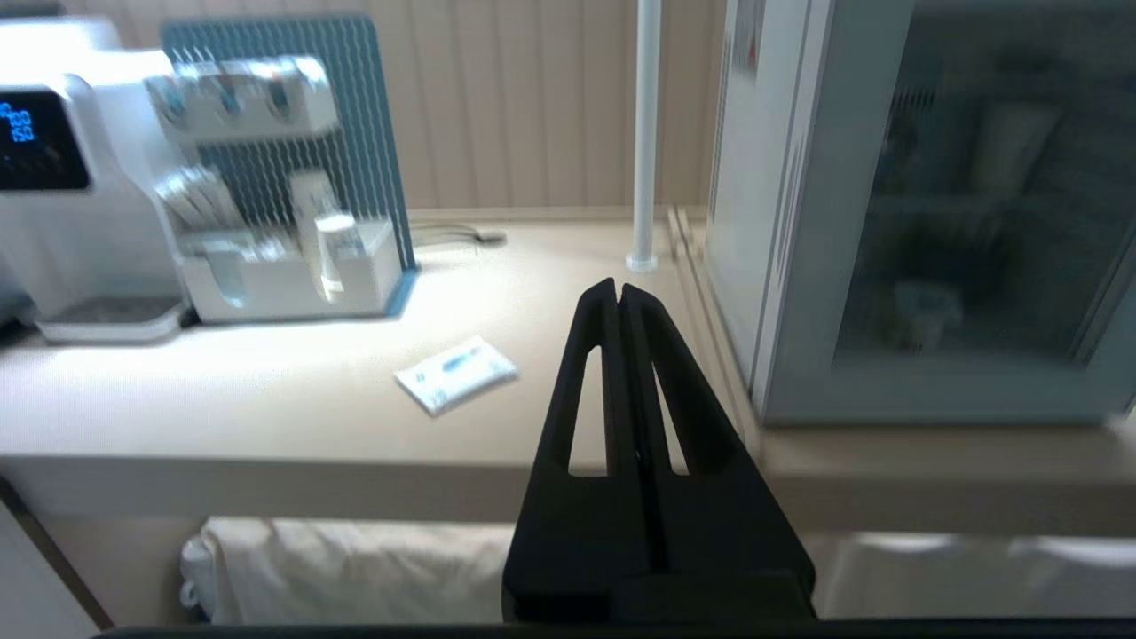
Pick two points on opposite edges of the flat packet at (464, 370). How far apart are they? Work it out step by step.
Physical size: about 12.6 cm
Edge pixels: (411, 395), (501, 354)
Apparent size = sqrt((501 - 411)^2 + (395 - 354)^2) = 99 px
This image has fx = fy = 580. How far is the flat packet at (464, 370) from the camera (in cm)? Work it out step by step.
Distance from the camera = focal length * physical size / apparent size = 580 * 12.6 / 99 = 73.8 cm
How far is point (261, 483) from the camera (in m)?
0.624
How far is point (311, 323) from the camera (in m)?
0.854
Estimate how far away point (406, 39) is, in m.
1.024
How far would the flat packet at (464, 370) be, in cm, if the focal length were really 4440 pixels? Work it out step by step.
Distance from the camera = focal length * physical size / apparent size = 4440 * 12.6 / 99 = 565.1 cm
